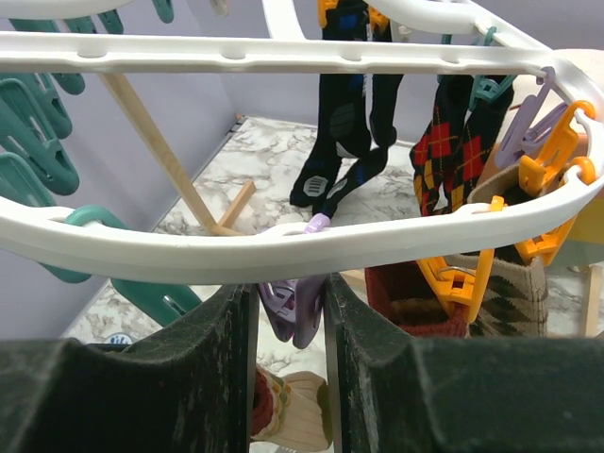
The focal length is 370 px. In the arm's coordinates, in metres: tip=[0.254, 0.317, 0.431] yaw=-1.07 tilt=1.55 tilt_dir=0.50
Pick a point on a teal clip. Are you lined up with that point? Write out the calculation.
Teal clip: pixel (32, 139)
Spot straight below the gripper: (370, 446)
Offset right in the image: about -0.115 m
Offset up in the image: about 0.063 m
Image right, in the arm's axes = (cos(yaw), sin(yaw)) = (cos(-1.07), sin(-1.07)) = (0.480, -0.877)
Image up, in the arm's axes = (-sin(yaw), cos(yaw)) = (0.877, 0.480)
Move = offset right * image right + offset up * image up = -0.115 * (0.480, -0.877) + 0.063 * (0.877, 0.480) = (0.000, 0.131) m
New position = tip + move = (0.254, 0.317) + (0.000, 0.131) = (0.254, 0.448) m
Distance to move = sqrt(0.000^2 + 0.131^2) = 0.131 m
Lined up (within 0.02 m)? 0.131 >= 0.02, so no
